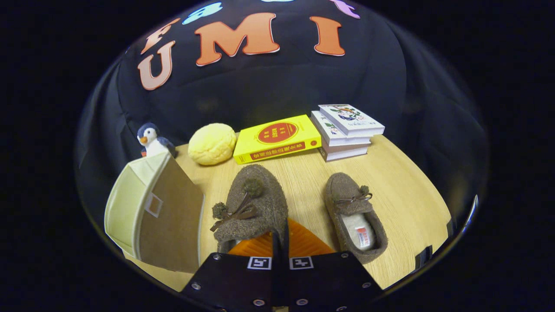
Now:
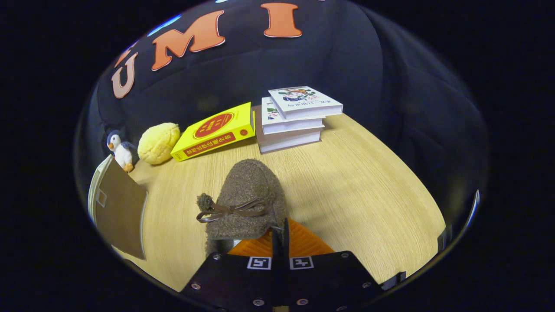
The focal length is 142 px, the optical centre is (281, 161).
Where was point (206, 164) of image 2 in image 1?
[275, 168]
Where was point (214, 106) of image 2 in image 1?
[264, 113]
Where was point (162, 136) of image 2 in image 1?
[224, 137]
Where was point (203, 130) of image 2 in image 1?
[268, 136]
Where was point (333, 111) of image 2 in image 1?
[378, 131]
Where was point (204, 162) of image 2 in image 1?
[270, 166]
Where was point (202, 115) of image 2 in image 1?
[252, 120]
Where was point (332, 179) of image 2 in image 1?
[382, 182]
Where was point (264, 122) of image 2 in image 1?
[330, 136]
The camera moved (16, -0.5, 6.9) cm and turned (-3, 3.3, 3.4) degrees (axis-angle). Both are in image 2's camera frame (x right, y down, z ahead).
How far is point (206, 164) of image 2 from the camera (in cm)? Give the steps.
Same point in image 1: (275, 168)
Lens distortion: too large to triangulate
Depth ≈ 34.2 cm
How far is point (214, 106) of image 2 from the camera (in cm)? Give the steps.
Same point in image 1: (264, 113)
Lens distortion: too large to triangulate
Depth ≈ 53.4 cm
